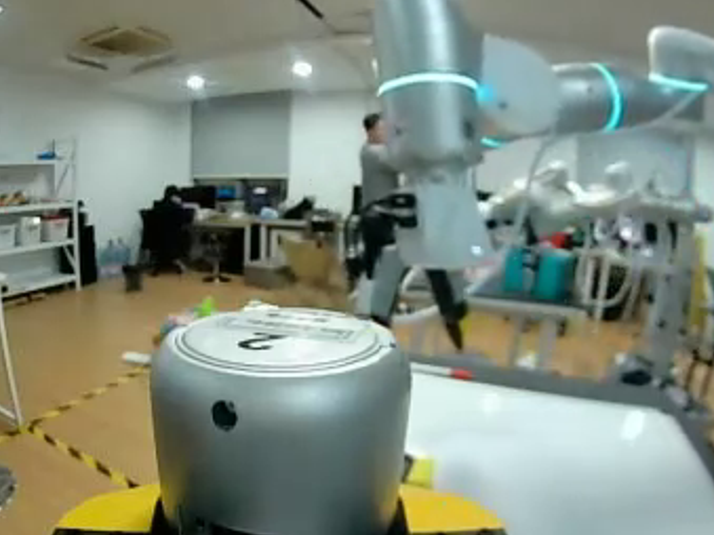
viewer distance to pixel (x=159, y=38): 3.51 m.
which farther pixel (x=628, y=321) or pixel (x=173, y=114): Pixel (x=173, y=114).
depth reading for pixel (x=222, y=226): 5.38 m.
pixel (x=327, y=207) camera range: 5.59 m.
pixel (x=32, y=232) to pixel (x=628, y=321) dist: 6.56 m.
farther of pixel (x=93, y=335) and pixel (x=32, y=232): Pixel (x=32, y=232).
dist pixel (x=173, y=114) to pixel (x=327, y=207): 2.59 m.
